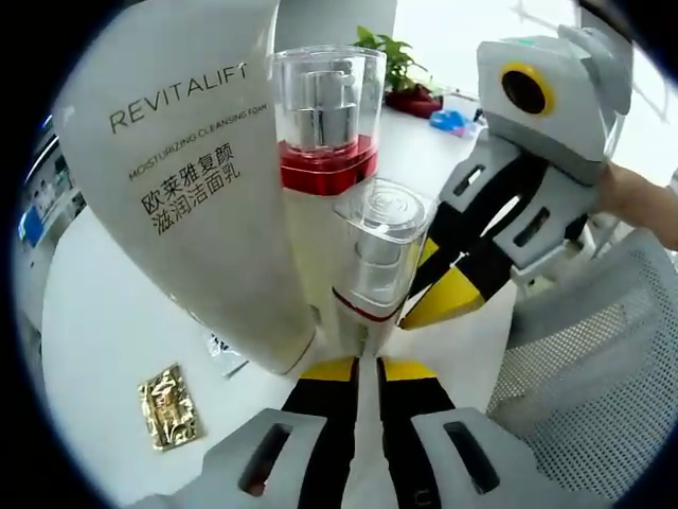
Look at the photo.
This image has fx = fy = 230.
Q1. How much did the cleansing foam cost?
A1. The photo can't tell me that.

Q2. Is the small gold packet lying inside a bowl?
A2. No, it's lying flat on the white table.

Q3. How much farther off is pixel (393, 379) than pixel (395, 207)?
A3. 22 mm

Q4. Between the red-collared pump bottle at (324, 191) and the REVITALIFT cleanser tube at (191, 191), which is further from where the shot was taken?
A4. the red-collared pump bottle

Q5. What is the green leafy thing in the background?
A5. A potted plant.

